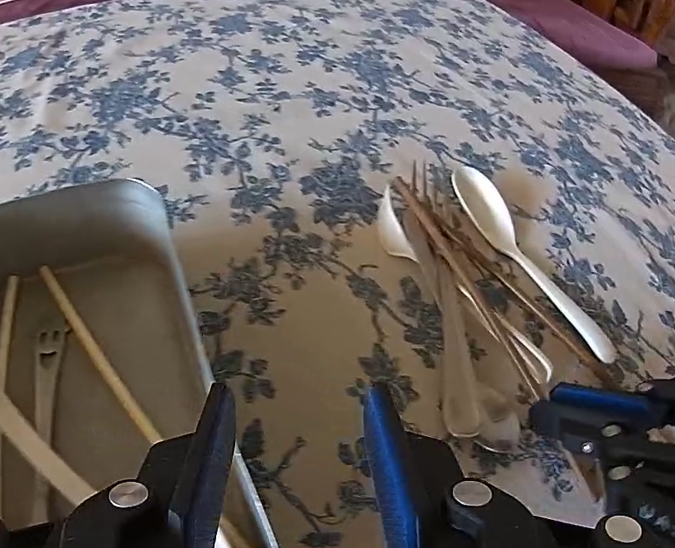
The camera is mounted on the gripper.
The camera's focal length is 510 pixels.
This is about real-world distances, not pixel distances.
Question: How distant is point (411, 401) from point (157, 415)?
Answer: around 11.6 cm

Question: For this image, determine the depth of point (411, 401).
Answer: around 23.2 cm

Question: Tell me which of point (652, 61) and point (565, 530) is more distant from the lens.
Answer: point (652, 61)

Question: Depth of point (136, 502) from the viewer?
Answer: around 7.2 cm

Question: Please tell me whether point (157, 415) or point (431, 213) is farther from the camera.
Answer: point (431, 213)

Question: From this vantage point, how far off is point (21, 292)?
Answer: around 23.6 cm

Question: what is distance between point (136, 502) and point (565, 530)
Answer: around 7.2 cm

